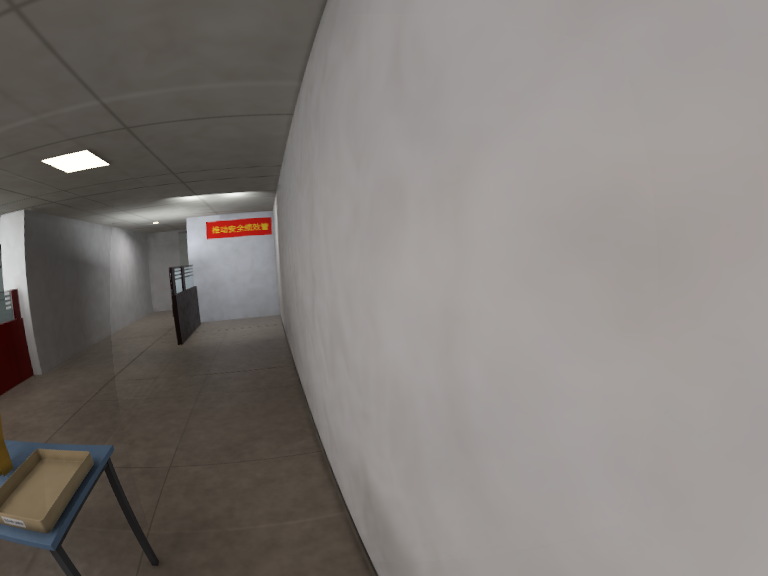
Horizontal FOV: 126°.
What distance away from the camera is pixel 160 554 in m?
1.280

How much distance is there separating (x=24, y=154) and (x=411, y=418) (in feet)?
12.940

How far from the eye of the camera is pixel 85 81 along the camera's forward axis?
132.6 centimetres

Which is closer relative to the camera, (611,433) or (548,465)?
(611,433)

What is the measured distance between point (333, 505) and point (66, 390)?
4.422m

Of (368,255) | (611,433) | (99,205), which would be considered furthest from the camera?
(99,205)

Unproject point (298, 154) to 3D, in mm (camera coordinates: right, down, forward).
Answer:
(-626, -977, 2380)

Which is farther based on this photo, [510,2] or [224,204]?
[224,204]

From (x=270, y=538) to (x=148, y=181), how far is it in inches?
182.57

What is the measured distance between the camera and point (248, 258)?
8723 millimetres

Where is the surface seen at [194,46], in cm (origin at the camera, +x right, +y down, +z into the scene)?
(-104.6, -133.3, 140.5)

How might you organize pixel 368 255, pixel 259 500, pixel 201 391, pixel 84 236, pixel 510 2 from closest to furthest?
pixel 510 2
pixel 368 255
pixel 259 500
pixel 201 391
pixel 84 236

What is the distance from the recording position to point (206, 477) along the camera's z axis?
2.122 m

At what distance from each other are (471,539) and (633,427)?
1.390 feet

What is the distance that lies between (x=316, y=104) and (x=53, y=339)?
21.640ft

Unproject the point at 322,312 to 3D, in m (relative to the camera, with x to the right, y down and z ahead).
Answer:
(-0.316, 0.126, 1.775)

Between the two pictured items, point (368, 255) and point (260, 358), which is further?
point (260, 358)

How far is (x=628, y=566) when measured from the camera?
0.671ft

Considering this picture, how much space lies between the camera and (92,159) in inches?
101.53

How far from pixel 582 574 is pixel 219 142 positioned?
12.668ft

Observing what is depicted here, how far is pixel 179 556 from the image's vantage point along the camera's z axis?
4.285ft

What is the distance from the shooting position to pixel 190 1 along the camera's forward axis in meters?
1.031

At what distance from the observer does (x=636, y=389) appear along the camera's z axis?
0.766 feet
